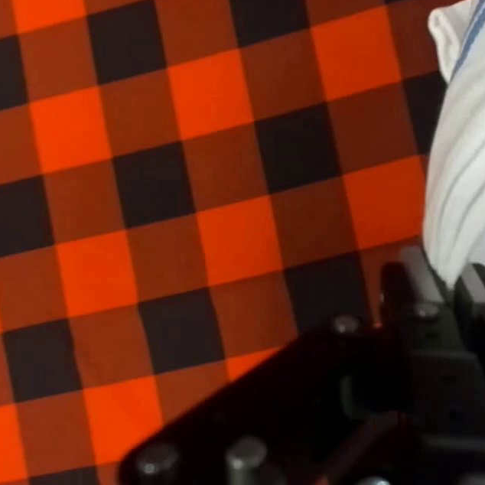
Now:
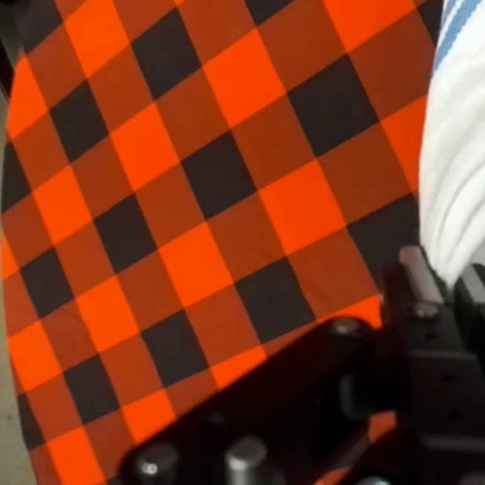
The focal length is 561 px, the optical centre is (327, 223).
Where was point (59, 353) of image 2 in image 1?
out of view
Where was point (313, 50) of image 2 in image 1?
[151, 128]
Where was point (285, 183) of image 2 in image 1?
[88, 246]
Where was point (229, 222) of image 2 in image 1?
[15, 271]
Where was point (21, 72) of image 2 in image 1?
out of view
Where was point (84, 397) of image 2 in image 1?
out of view
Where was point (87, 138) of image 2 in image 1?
out of view
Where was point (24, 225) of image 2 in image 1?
out of view
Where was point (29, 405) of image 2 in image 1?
out of view
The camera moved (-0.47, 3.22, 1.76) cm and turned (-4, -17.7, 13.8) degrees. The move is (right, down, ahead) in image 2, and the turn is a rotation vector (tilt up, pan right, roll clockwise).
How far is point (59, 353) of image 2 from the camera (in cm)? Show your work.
Same point in image 1: out of view, so can't triangulate
Depth by eye ≈ 40.7 cm
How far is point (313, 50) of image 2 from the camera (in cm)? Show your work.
Same point in image 1: (151, 128)
Lens distortion: small
With the camera's turn undone = (151, 128) rotated by (4, 17.7, -13.8) degrees = (306, 116)
Parallax in y = 116 - 50 = 66 px
Pixels from centre = 116 - 223 = -107 px
Depth = (focal length * move down - pixels from centre * move ahead) / parallax = (561 * 3.22 - (-107) * 1.76) / 66 = (1806.42 - (-188.32)) / 66 = 1994.74 / 66 = 30.2 cm
